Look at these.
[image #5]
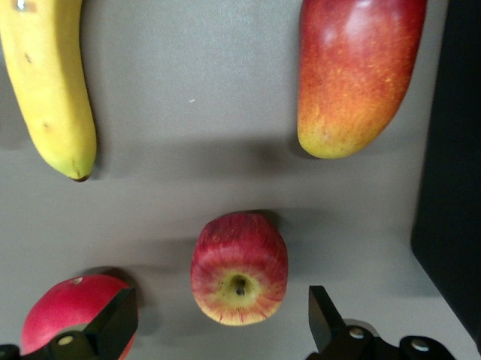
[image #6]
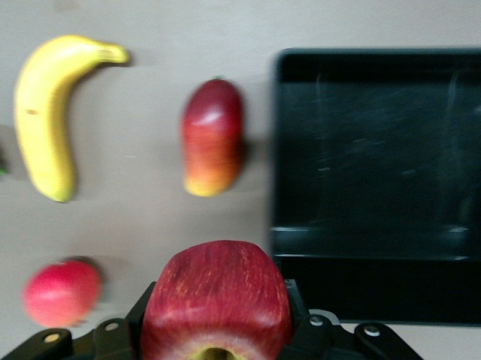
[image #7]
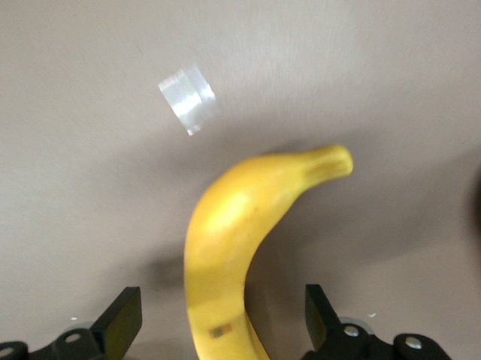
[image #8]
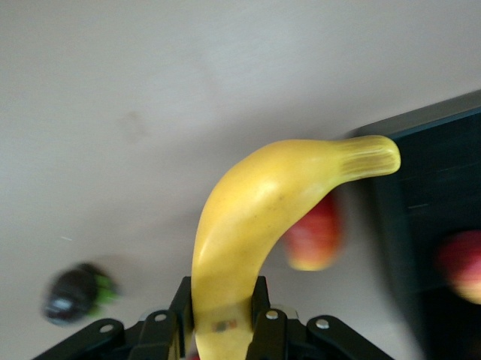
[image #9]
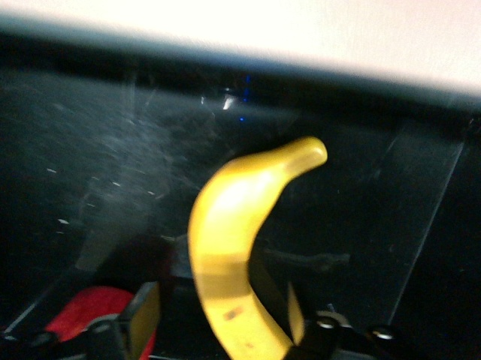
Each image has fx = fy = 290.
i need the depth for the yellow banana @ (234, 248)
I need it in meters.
0.164 metres
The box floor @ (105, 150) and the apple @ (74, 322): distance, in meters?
0.106 metres
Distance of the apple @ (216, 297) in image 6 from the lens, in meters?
0.115 metres
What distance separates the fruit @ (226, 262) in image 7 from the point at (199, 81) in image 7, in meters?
0.094 metres
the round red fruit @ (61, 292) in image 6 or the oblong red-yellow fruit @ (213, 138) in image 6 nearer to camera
The oblong red-yellow fruit
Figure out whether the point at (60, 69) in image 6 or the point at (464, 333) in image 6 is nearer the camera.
The point at (60, 69) in image 6
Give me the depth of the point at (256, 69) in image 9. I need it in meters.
0.164 metres
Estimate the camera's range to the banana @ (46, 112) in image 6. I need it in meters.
0.294 metres
